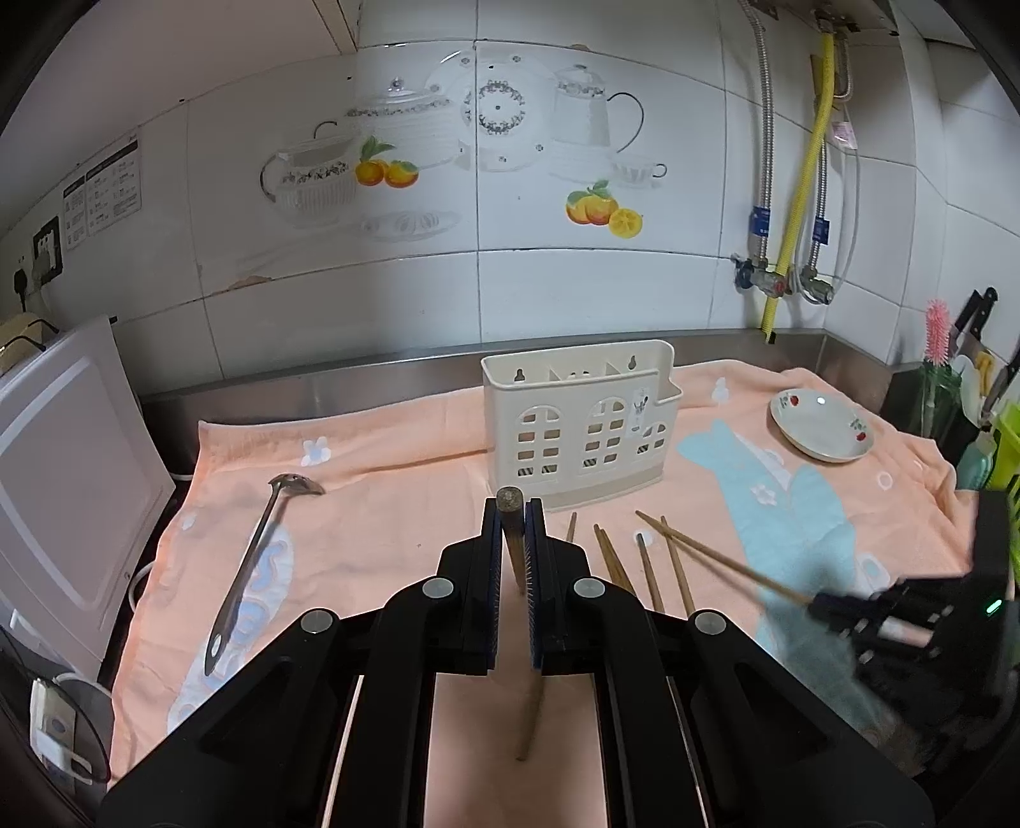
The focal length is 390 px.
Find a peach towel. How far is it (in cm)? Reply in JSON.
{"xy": [394, 497], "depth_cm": 39.1}
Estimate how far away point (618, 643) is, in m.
0.057
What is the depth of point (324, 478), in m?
0.400
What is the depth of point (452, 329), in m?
0.440
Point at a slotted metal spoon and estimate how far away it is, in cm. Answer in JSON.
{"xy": [231, 602], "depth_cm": 25.0}
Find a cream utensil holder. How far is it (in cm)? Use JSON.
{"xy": [581, 420], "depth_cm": 33.3}
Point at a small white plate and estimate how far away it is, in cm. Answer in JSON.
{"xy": [818, 423], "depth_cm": 48.3}
